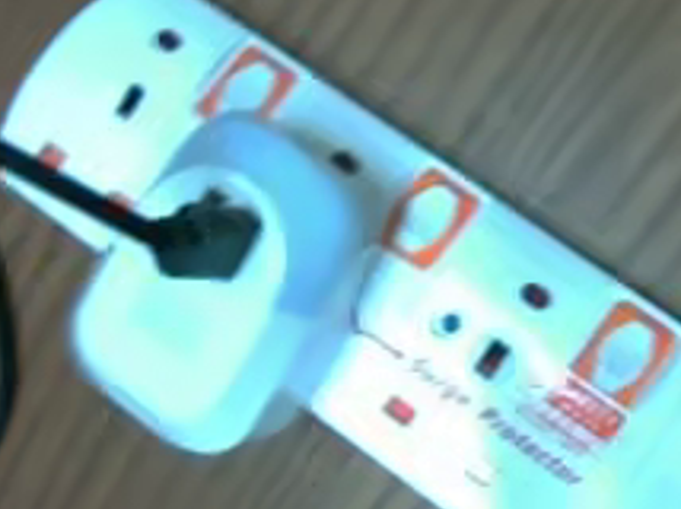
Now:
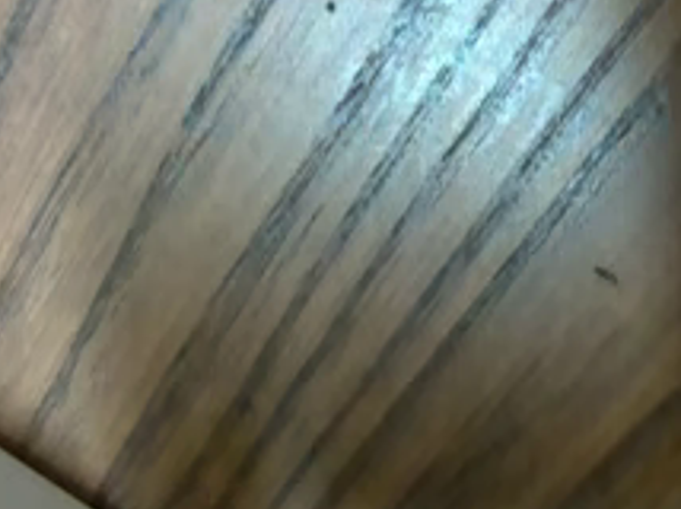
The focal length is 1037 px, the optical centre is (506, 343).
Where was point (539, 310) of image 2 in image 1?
[652, 48]
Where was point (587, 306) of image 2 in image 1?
[671, 45]
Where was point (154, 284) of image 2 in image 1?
[487, 49]
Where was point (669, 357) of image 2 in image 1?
out of view
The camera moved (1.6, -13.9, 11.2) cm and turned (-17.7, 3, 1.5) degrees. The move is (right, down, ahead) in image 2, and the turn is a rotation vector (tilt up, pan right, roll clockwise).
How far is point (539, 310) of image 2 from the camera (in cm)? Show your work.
Match in image 1: (652, 48)
Lens distortion: small
Without the rotation = (652, 48) rotated by (17.7, -3, -1.5) degrees = (601, -346)
Shift in y = -346 - 310 = -656 px
Pixels from centre = -346 - 343 = -689 px
Depth = (focal length * move down - pixels from centre * move ahead) / shift = (1037 * (-13.9) - (-689) * 11.2) / (-656) = (-14414.3 - (-7716.8)) / (-656) = -6697.5 / (-656) = 10.2 cm
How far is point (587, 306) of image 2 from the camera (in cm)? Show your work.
Match in image 1: (671, 45)
Lens distortion: small
Without the rotation = (671, 45) rotated by (17.7, -3, -1.5) degrees = (623, -350)
Shift in y = -350 - 306 = -656 px
Pixels from centre = -350 - 343 = -693 px
Depth = (focal length * move down - pixels from centre * move ahead) / shift = (1037 * (-13.9) - (-693) * 11.2) / (-656) = (-14414.3 - (-7761.6)) / (-656) = -6652.7 / (-656) = 10.1 cm
